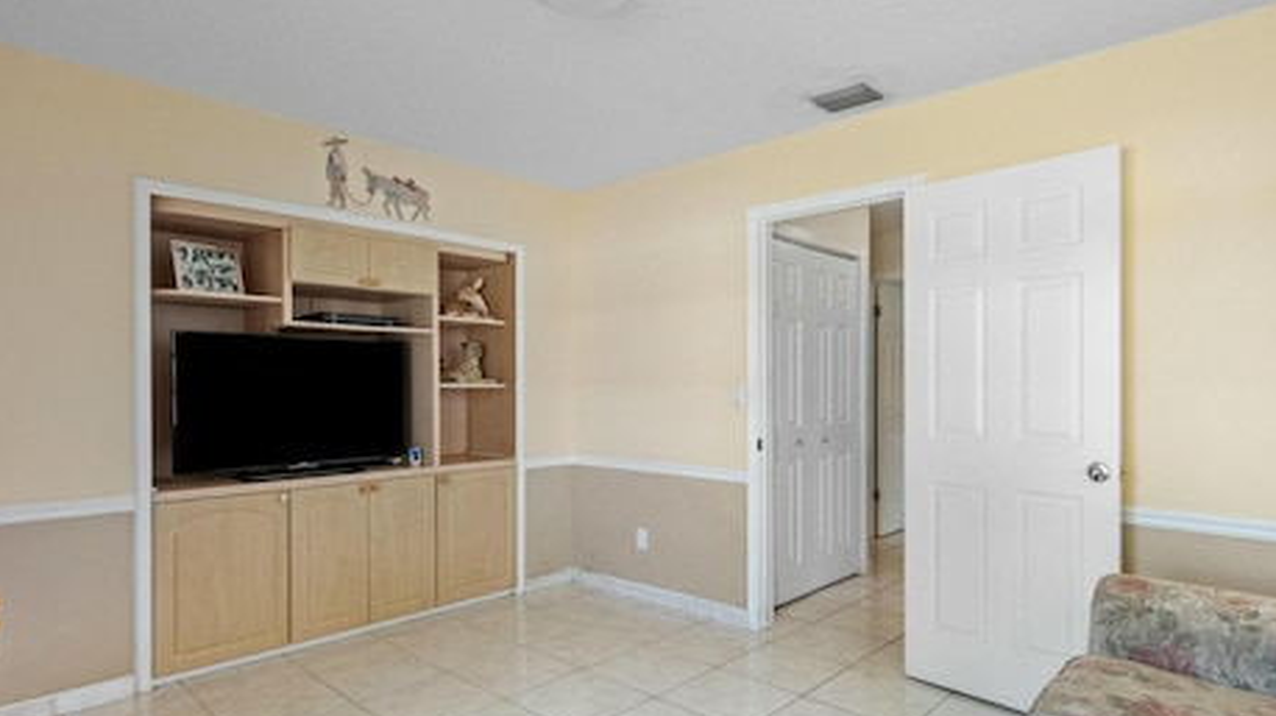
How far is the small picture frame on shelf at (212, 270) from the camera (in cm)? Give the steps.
Edges: (172, 266), (243, 266)
True size ≈ 31.1 cm
Apparent size = 243 − 172 = 71 px
Focal length ≈ 720 px
Distance = focal length × true size ÷ apparent size = 720 × 31.1 ÷ 71 = 315.4 cm
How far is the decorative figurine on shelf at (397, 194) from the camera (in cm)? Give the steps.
Edges: (365, 189), (431, 205)
True size ≈ 34.4 cm
Apparent size = √((431 − 365)² + (205 − 189)²) = 68 px
Distance = focal length × true size ÷ apparent size = 720 × 34.4 ÷ 68 = 364.2 cm
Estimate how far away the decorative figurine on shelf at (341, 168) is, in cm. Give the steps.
Edges: (330, 136), (346, 209)
True size ≈ 35.3 cm
Apparent size = √((346 − 330)² + (209 − 136)²) = 75 px
Distance = focal length × true size ÷ apparent size = 720 × 35.3 ÷ 75 = 338.9 cm
